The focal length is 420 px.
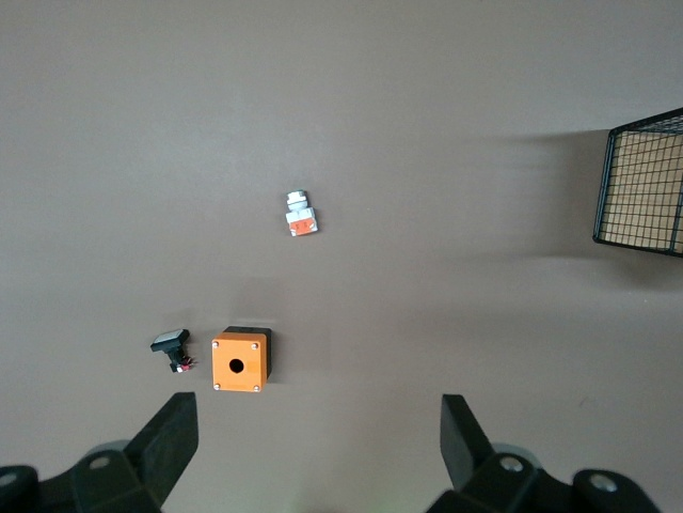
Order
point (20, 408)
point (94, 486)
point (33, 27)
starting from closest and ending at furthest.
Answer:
point (94, 486) → point (33, 27) → point (20, 408)

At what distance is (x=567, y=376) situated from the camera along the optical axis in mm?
623

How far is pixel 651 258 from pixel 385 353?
0.41 m

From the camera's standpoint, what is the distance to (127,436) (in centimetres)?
69.6

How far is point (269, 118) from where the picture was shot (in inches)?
23.61

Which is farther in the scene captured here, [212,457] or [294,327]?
[212,457]

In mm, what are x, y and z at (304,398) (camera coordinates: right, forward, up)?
(-64, 661, -219)

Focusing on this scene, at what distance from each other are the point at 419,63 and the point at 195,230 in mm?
408

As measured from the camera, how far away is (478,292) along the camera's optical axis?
0.61m

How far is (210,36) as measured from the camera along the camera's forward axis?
58.8 centimetres

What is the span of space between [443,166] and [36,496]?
57.1cm

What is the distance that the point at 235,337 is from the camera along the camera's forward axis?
60.0 cm

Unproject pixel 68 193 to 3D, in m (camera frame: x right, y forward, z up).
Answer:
(-0.430, 0.639, 0.104)

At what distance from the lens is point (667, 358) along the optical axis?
23.90 inches

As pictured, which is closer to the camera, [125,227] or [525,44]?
[525,44]

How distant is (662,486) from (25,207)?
1085 millimetres

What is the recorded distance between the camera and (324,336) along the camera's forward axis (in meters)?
0.64

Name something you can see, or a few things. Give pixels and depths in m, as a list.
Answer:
- orange block (251,376): 0.594 m
